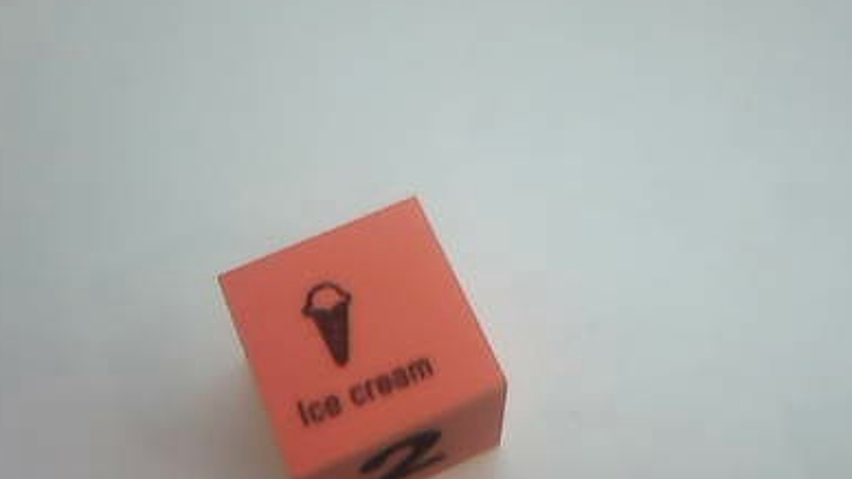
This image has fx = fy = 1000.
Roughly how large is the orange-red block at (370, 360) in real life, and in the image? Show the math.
True span ≈ 6.4 cm
Endpoints: (320, 236), (418, 478)
Span in pixels = sqrt((418 - 320)^2 + (478 - 236)^2) = 261 px
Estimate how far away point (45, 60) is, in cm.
32.1
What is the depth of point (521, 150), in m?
0.303
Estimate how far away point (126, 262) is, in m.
0.286
